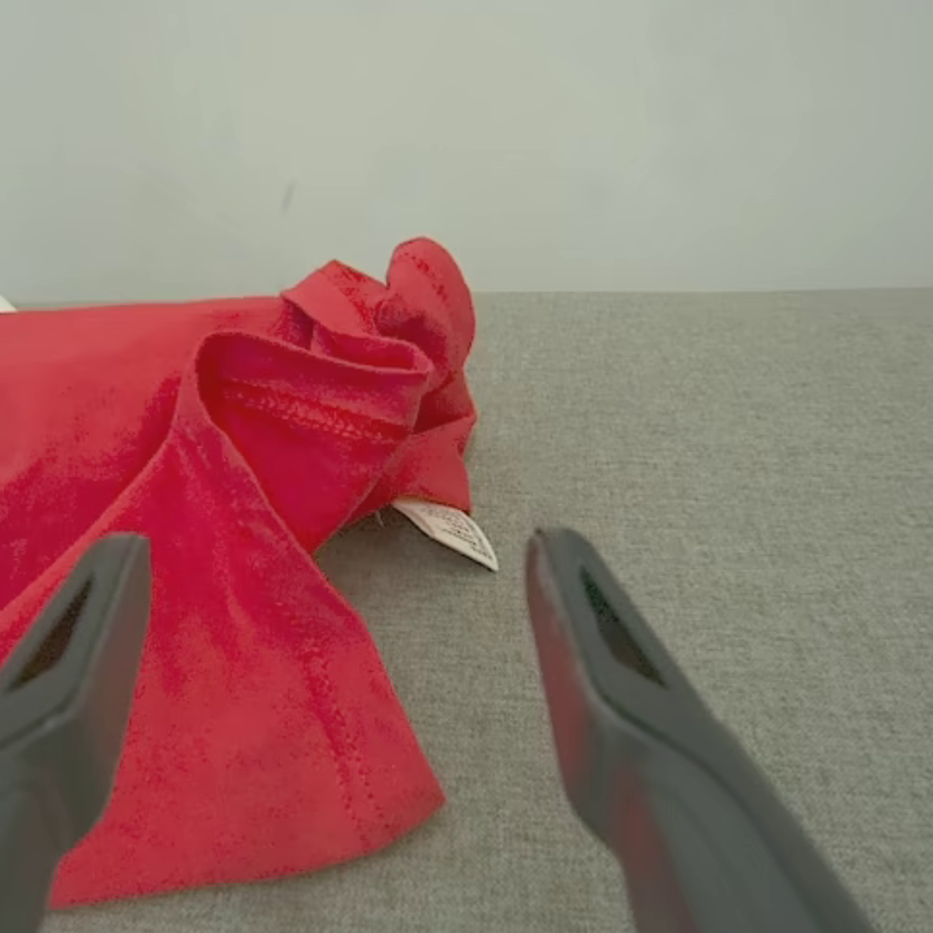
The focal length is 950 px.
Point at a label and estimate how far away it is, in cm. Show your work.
Location: (451, 532)
Endpoints: (400, 500), (495, 551)
Size in pixels = sqrt((495 - 400)^2 + (551 - 500)^2) = 108 px
True size: about 2.9 cm
Depth = focal length * true size / size in pixels = 950 * 2.9 / 108 = 25.5 cm
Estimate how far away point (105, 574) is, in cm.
10.6
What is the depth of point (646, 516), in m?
0.263
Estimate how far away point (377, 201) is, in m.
0.555
